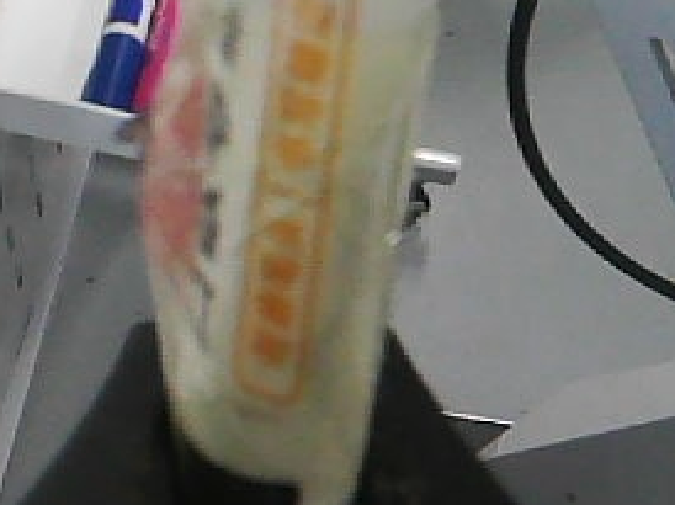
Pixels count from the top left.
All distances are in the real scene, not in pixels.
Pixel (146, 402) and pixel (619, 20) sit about 15.1 inches from each other.
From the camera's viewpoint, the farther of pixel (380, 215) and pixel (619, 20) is pixel (619, 20).
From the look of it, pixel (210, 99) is 3.0 inches from the camera.
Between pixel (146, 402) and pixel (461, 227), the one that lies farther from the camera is pixel (461, 227).
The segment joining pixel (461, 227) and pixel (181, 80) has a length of 48.4 inches.
